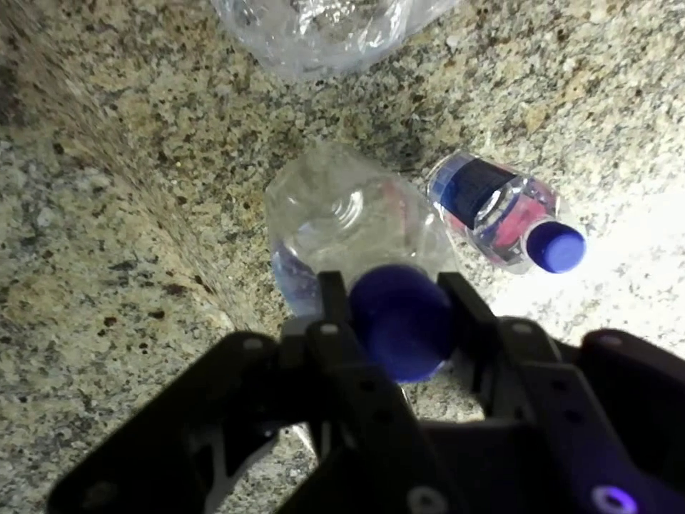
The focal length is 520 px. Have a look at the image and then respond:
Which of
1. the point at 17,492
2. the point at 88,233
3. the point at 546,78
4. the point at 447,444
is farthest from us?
the point at 546,78

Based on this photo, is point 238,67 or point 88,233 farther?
point 238,67

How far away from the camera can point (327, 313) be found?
0.459ft

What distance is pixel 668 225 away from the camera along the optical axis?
1.762 feet

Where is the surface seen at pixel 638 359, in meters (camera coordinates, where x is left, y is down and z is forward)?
(-0.065, 0.023, 0.121)

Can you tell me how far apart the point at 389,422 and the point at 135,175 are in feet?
1.257

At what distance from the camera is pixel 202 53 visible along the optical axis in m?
0.426

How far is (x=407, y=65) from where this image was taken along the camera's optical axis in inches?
17.81

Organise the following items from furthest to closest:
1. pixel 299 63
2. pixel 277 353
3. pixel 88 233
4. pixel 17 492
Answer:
pixel 17 492 > pixel 88 233 > pixel 299 63 > pixel 277 353

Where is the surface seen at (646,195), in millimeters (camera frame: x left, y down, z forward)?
(-287, -58, 523)

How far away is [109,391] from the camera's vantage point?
39.0cm

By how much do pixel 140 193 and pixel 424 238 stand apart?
27.7 centimetres

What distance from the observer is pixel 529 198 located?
0.366 m

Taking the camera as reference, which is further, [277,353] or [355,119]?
[355,119]

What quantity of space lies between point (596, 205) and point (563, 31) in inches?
6.42

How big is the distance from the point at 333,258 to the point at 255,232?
29.8cm

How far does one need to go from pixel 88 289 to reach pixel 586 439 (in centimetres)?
35.1

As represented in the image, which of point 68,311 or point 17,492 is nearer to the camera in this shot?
point 68,311

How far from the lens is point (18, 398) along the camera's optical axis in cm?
38.2

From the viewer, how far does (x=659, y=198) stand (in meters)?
0.526

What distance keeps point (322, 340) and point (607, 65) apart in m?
0.463

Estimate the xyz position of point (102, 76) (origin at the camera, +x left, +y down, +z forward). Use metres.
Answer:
(0.200, -0.150, 0.421)

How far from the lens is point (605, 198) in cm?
51.9
